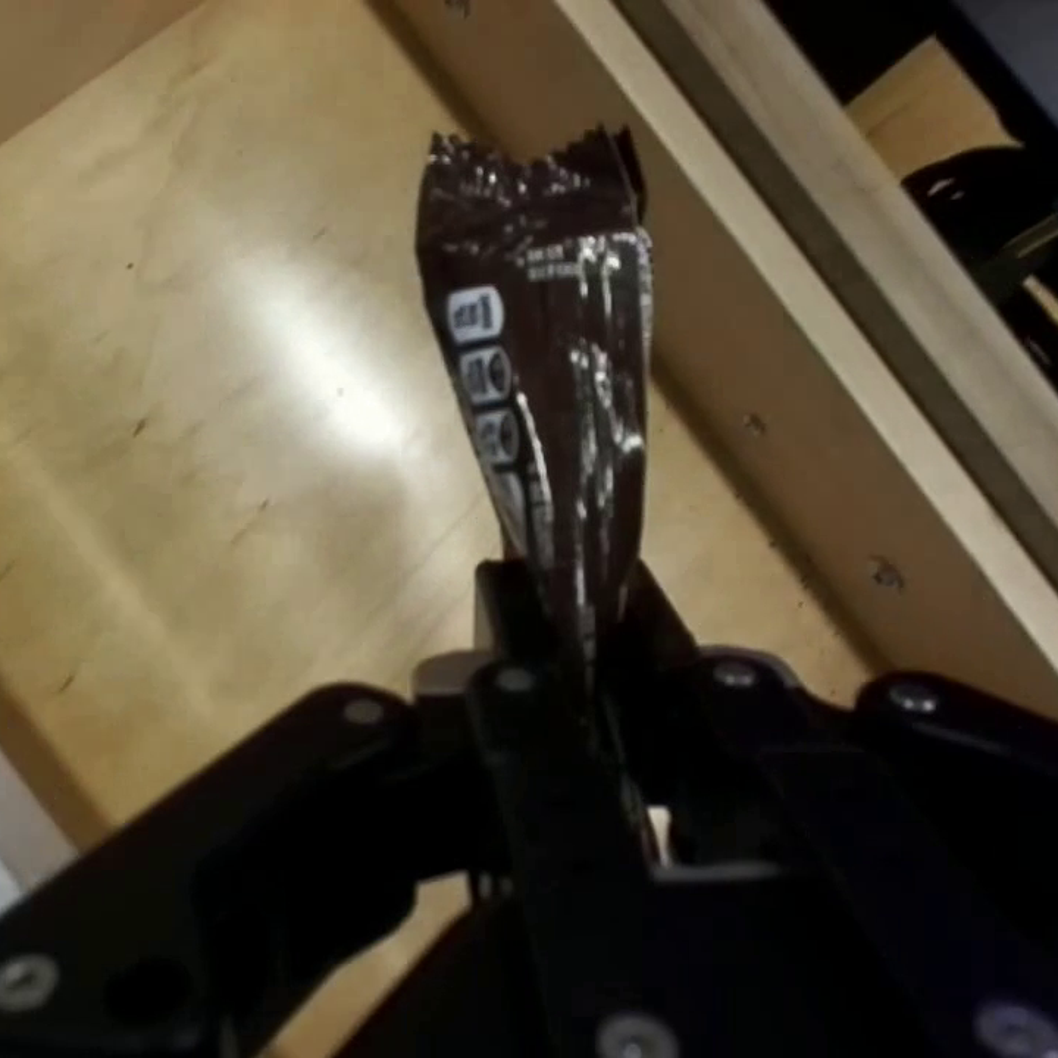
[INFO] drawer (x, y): (80, 337)
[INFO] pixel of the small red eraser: no small red eraser visible
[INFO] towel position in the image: not found
